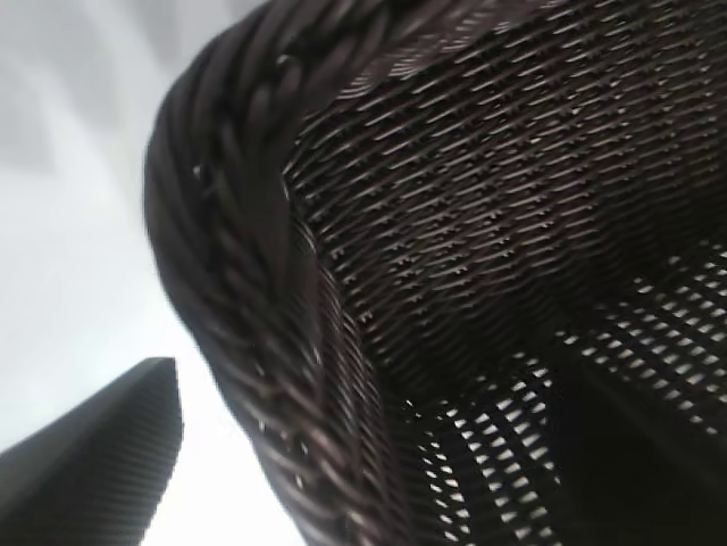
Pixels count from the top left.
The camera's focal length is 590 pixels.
distance from camera to the surface at (302, 158)? (Unit: millimetres) Number only.
210
Depth estimate for the surface at (319, 125), please. (Unit: millimetres) Number only.
209
Looking at this photo, what's the depth of the surface at (177, 33)? (Unit: millimetres) Number only.
190
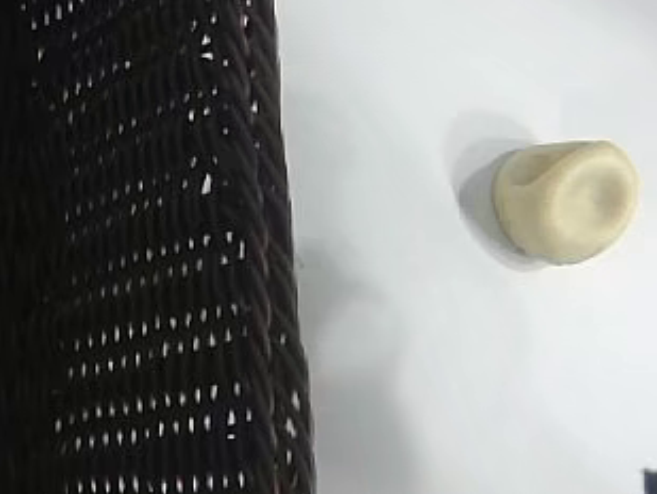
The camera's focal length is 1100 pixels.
distance from camera to the surface at (494, 482)? (Unit: millimetres) Number only.
470
Depth estimate for the surface at (317, 307), please. (Unit: millimetres) Number only.
443
Looking at this photo, what's the depth of the surface at (643, 401)? (Unit: millimetres) Number only.
543
